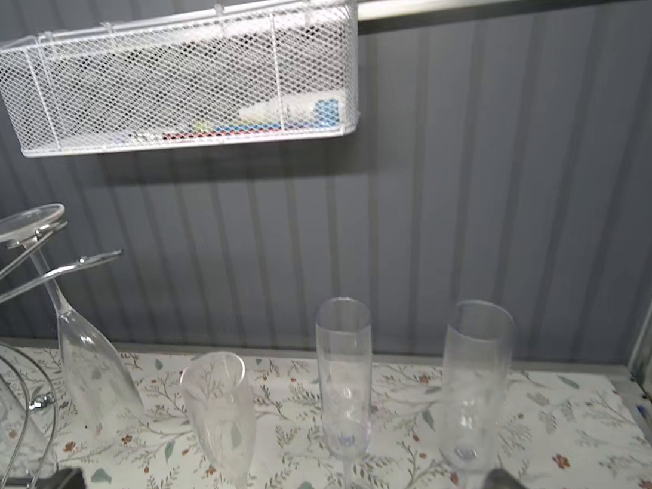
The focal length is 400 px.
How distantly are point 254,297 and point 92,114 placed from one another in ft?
1.128

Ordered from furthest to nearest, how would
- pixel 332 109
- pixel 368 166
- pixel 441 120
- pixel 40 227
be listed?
pixel 368 166 > pixel 441 120 > pixel 332 109 > pixel 40 227

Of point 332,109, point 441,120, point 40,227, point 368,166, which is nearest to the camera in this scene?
point 40,227

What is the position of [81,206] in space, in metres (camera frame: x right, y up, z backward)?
(-0.400, 0.057, -0.615)

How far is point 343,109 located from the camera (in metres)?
0.403

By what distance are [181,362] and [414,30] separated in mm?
557

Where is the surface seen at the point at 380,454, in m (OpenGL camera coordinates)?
(0.063, -0.239, -0.487)

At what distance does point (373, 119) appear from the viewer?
1.678 ft

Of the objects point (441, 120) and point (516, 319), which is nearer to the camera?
point (441, 120)

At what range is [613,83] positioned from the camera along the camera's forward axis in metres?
0.473

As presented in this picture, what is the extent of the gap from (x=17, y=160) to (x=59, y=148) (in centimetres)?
24.8

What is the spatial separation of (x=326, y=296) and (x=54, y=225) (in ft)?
1.335

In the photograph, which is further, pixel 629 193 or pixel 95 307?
pixel 95 307

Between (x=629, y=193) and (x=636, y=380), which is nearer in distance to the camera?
(x=629, y=193)

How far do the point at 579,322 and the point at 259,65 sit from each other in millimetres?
537

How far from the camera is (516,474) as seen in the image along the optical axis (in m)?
0.458

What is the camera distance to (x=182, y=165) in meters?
0.565

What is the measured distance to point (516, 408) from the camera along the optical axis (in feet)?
1.757

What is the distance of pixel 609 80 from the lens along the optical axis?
0.472m

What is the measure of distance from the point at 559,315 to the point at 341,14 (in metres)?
0.483

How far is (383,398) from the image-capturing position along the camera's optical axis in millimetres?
560

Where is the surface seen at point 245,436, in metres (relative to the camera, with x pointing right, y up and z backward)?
(-0.070, -0.154, -0.331)

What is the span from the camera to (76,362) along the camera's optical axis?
0.345 metres
